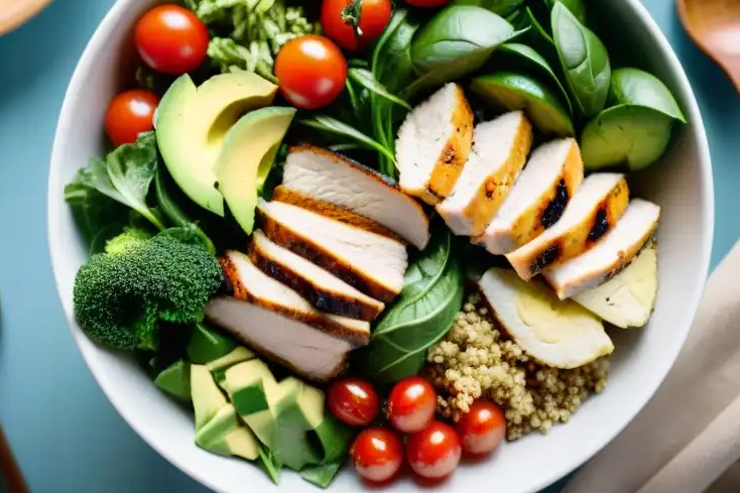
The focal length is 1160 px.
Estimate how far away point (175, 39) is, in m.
0.459
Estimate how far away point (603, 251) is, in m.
0.452
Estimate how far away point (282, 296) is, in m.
0.452
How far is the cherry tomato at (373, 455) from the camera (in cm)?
46.5
